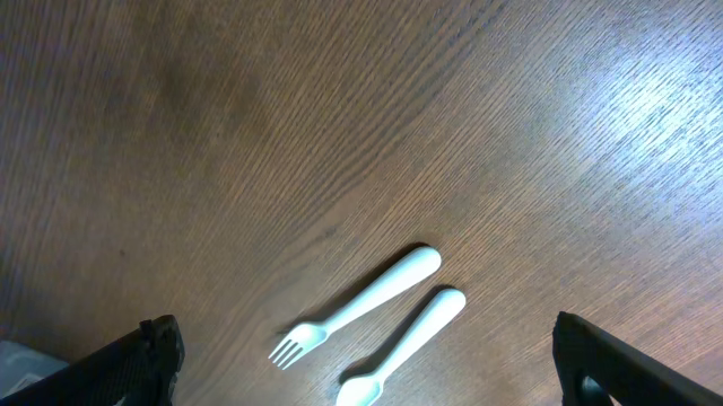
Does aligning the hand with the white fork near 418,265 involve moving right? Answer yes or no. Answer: yes
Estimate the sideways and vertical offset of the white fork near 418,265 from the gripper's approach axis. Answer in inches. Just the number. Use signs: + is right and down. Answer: [1.6, 2.8]
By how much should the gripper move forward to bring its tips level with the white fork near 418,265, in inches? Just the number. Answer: 5.3
